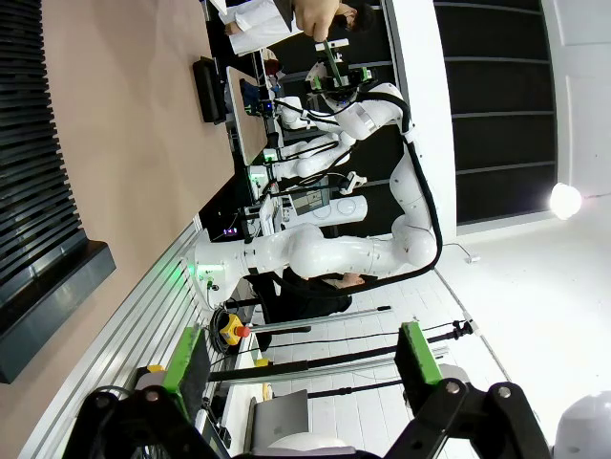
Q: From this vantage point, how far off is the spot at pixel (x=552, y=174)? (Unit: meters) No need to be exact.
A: Around 5.02 meters
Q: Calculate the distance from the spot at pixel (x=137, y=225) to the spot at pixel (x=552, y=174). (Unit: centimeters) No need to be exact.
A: Around 661 centimeters
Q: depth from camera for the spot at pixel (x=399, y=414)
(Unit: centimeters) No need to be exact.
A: Around 276 centimeters
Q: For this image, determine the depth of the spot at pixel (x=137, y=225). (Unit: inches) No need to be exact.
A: Around 18 inches
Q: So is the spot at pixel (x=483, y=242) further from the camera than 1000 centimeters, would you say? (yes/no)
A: No
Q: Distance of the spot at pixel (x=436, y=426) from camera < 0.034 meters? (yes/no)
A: No
